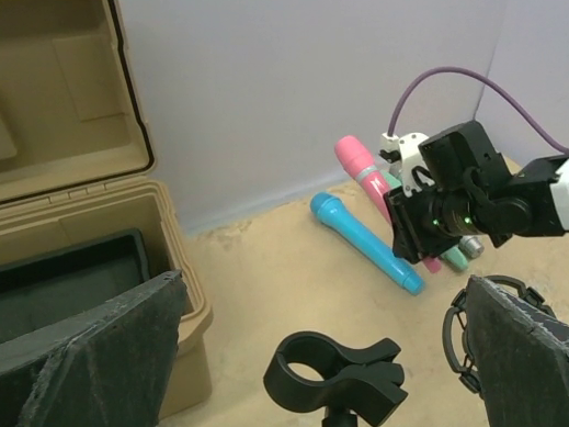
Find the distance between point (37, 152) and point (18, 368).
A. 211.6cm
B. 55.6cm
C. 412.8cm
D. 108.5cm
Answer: B. 55.6cm
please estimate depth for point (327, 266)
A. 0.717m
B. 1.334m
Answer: A. 0.717m
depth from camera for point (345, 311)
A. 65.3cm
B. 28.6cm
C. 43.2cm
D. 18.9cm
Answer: A. 65.3cm
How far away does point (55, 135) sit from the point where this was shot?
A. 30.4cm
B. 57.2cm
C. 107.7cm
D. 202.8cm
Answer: B. 57.2cm
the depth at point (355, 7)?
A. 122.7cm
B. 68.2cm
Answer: B. 68.2cm
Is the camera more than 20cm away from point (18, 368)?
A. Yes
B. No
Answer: B. No
